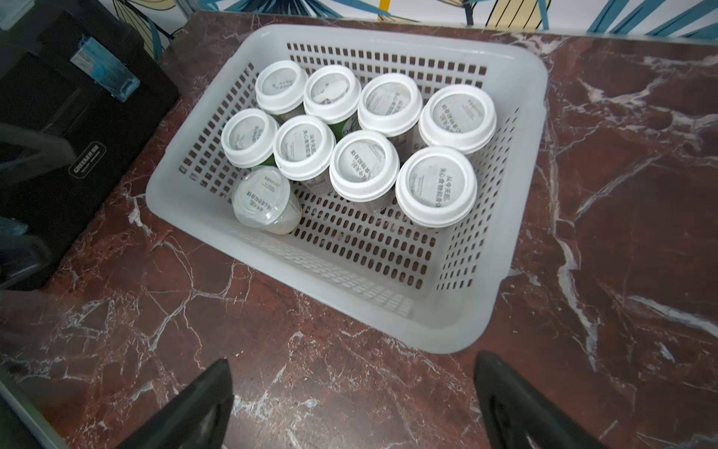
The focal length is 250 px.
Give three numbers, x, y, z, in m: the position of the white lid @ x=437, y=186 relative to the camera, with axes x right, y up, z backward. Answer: (0.080, 0.030, -0.236)
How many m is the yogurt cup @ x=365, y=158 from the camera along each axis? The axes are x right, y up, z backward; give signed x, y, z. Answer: (0.013, 0.060, -0.262)
